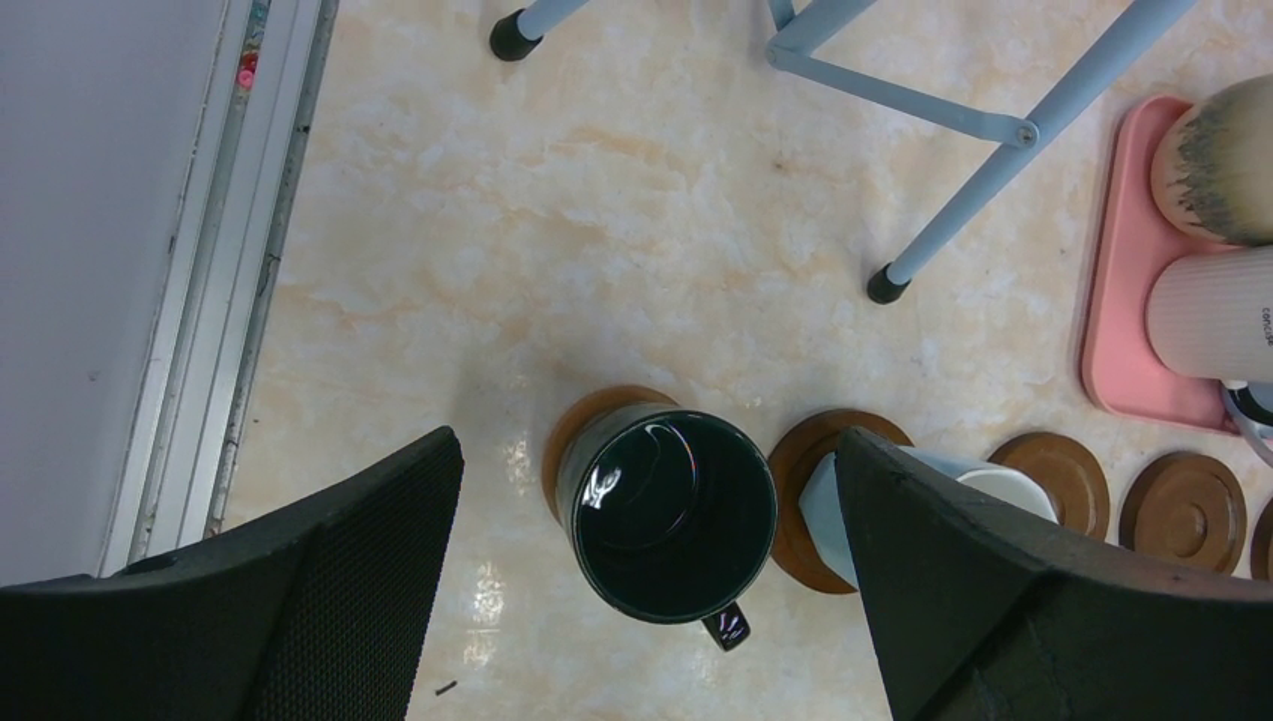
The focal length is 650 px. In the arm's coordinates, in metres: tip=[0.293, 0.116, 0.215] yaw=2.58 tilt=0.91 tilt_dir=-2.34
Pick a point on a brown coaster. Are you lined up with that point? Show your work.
Brown coaster: pixel (811, 439)
Spot straight below the gripper: (549, 403)
Error right in the image ≈ 0.148 m
Error up in the image ≈ -0.021 m
Image right, in the arm's axes = (cos(yaw), sin(yaw)) = (cos(2.58), sin(2.58)) = (-0.846, 0.533)
Image up, in the arm's axes = (-sin(yaw), cos(yaw)) = (-0.533, -0.846)
Move = error right * image right + error up * image up = 0.148 * (-0.846, 0.533) + (-0.021) * (-0.533, -0.846) = (-0.114, 0.097) m
Target = tip + move = (0.293, 0.116) + (-0.114, 0.097) = (0.179, 0.213) m
Distance to move = sqrt((-0.114)^2 + 0.097^2) = 0.150 m
Lined up (within 0.02 m)? 0.150 >= 0.02, so no
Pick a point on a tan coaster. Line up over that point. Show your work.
Tan coaster: pixel (1050, 457)
Spot straight below the gripper: (549, 403)
Error right in the image ≈ 0.326 m
Error up in the image ≈ -0.039 m
Image right, in the arm's axes = (cos(yaw), sin(yaw)) = (cos(2.58), sin(2.58)) = (-0.846, 0.533)
Image up, in the arm's axes = (-sin(yaw), cos(yaw)) = (-0.533, -0.846)
Move = error right * image right + error up * image up = 0.326 * (-0.846, 0.533) + (-0.039) * (-0.533, -0.846) = (-0.255, 0.207) m
Target = tip + move = (0.293, 0.116) + (-0.255, 0.207) = (0.038, 0.323) m
Distance to move = sqrt((-0.255)^2 + 0.207^2) = 0.328 m
Lined up already (within 0.02 m)? 0.328 >= 0.02, so no
